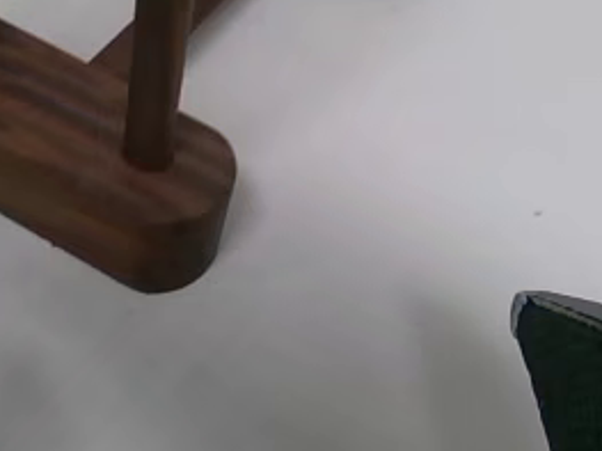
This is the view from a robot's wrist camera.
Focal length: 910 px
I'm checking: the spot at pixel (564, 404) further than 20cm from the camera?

No

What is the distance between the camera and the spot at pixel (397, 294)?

Around 15.3cm.

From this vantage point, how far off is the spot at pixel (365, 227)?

Close to 16.1cm.

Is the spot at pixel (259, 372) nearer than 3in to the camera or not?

No

